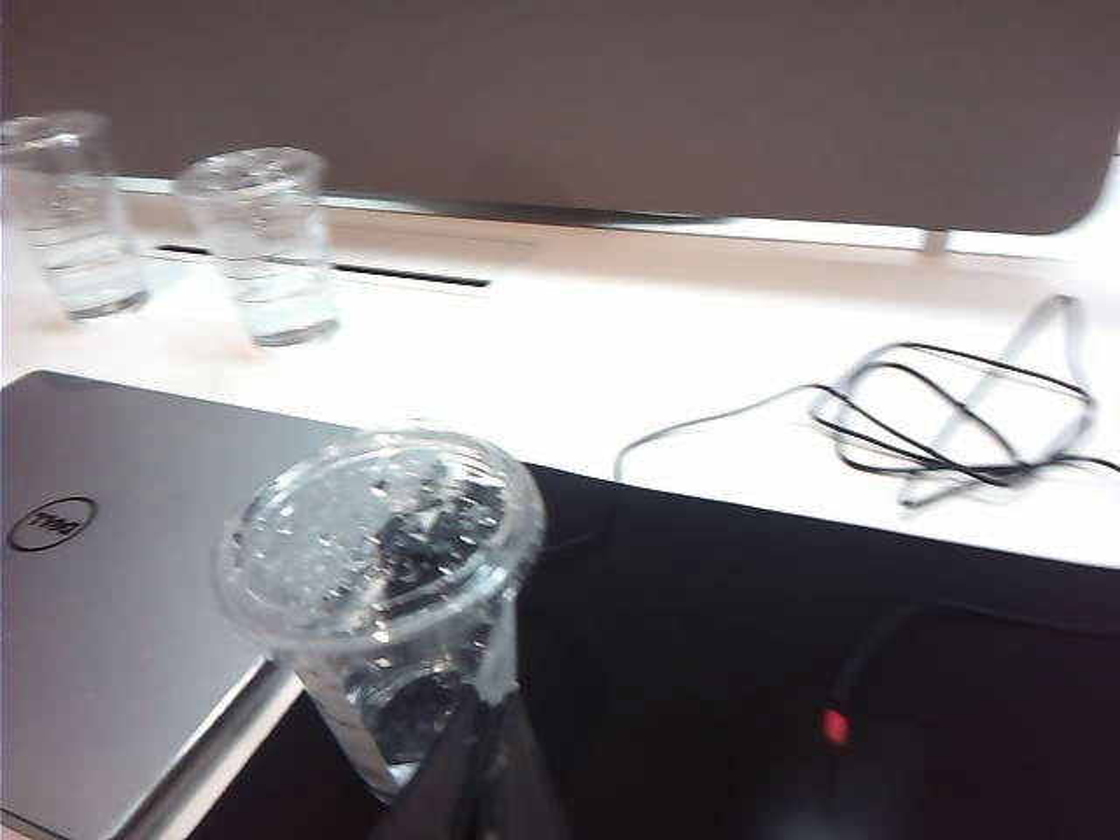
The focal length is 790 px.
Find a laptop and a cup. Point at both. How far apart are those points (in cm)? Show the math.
Laptop: pixel (126, 669), depth: about 32.0 cm
Cup: pixel (251, 200), depth: about 50.3 cm
Gap across the image: about 23.9 cm
Depth gap = 50.3 - 32.0 = 18.3 cm
Distance = sqrt(gap across the image^2 + depth gap^2) = sqrt(23.9^2 + 18.3^2) = 30.1 cm
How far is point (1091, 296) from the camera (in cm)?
54.1
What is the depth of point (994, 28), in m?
0.51
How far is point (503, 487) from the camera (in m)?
0.24
